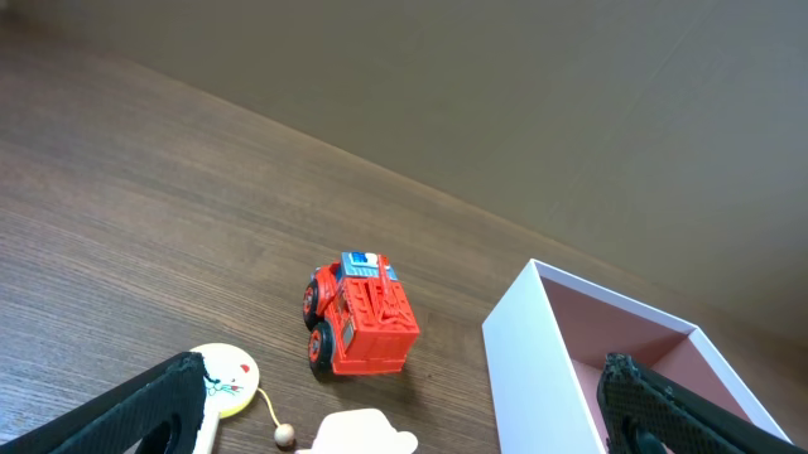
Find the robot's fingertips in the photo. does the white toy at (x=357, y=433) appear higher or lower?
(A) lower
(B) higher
A
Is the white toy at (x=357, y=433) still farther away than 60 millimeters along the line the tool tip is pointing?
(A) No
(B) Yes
B
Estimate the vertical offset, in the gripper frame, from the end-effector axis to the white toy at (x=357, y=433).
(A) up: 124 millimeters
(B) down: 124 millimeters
B
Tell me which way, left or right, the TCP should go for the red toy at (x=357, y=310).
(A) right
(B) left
B
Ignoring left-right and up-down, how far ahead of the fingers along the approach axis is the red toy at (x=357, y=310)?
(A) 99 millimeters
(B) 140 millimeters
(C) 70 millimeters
B
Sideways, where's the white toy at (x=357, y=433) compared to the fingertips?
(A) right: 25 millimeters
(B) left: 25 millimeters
B
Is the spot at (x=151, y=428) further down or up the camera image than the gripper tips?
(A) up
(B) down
B
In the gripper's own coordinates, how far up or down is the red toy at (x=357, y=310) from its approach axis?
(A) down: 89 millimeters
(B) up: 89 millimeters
A
